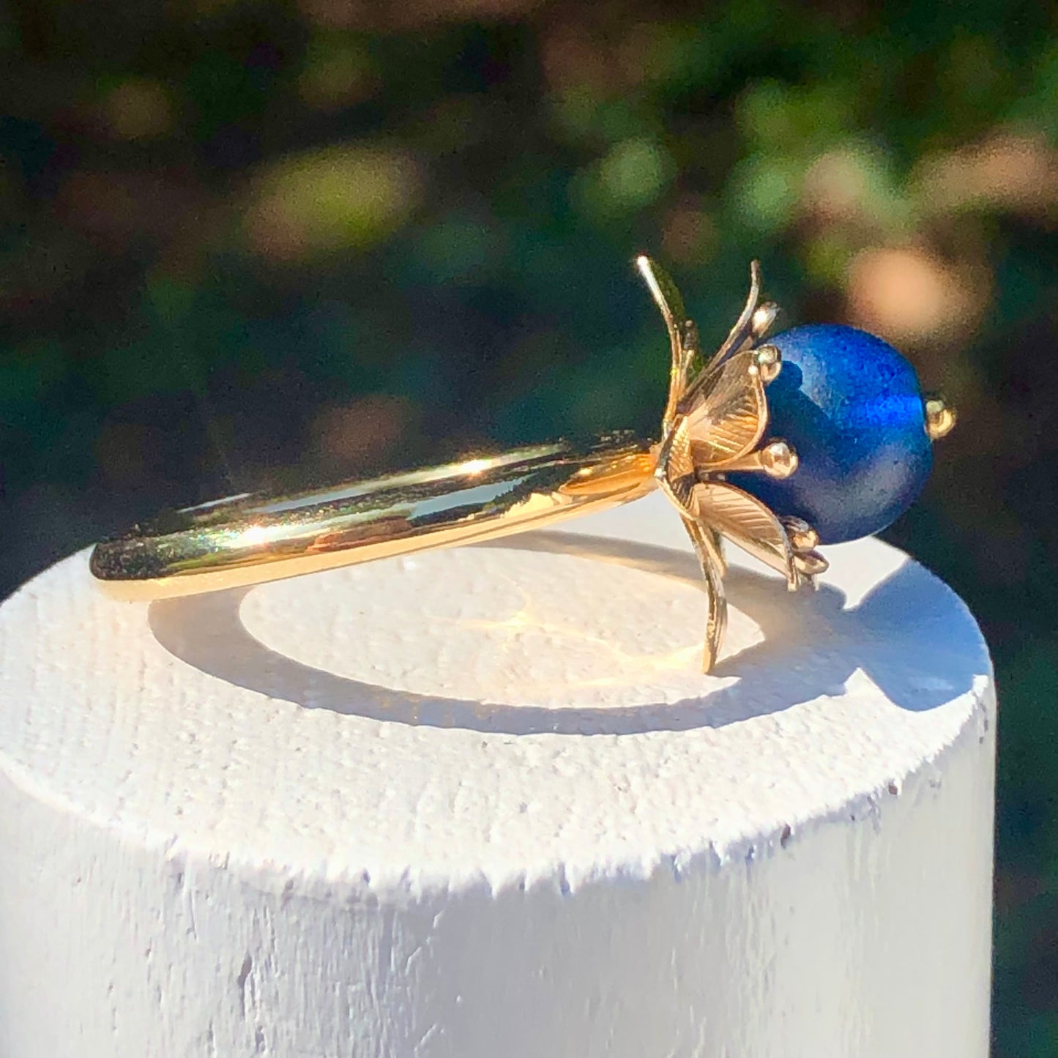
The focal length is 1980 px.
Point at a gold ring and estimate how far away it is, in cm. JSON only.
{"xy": [713, 466], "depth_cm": 7.2}
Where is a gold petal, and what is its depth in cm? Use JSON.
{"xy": [711, 589], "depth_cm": 7.2}
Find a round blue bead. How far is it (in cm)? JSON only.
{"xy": [843, 433], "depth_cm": 7.1}
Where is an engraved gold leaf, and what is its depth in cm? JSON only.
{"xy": [728, 413], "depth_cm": 7.1}
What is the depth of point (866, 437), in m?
0.071
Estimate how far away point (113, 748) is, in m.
0.065
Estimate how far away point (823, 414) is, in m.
0.071
